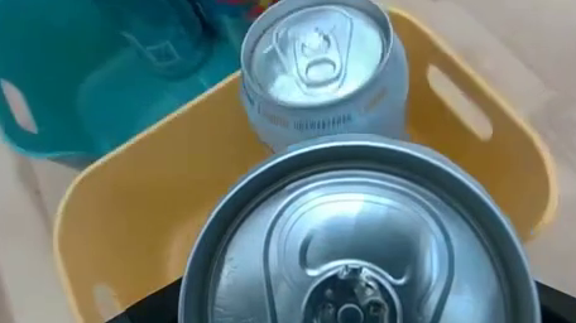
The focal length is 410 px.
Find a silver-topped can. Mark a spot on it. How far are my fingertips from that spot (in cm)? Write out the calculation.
Where the fingertips would meet: at (349, 270), depth ≈ 10.9 cm
Silver-topped can: at (360, 317), depth ≈ 7.0 cm
Ahead = object depth − fingertip depth = 7.0 − 10.9 = -3.9 cm
Right of the fingertips ≈ -0.2 cm
Down from the fingertips ≈ 0.1 cm
Straight-line distance = √(ahead² + right² + down²) = √((-3.9)² + (-0.2)² + 0.1²) = 3.9 cm
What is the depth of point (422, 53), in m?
0.199
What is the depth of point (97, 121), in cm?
32.4
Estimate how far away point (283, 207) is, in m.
0.078
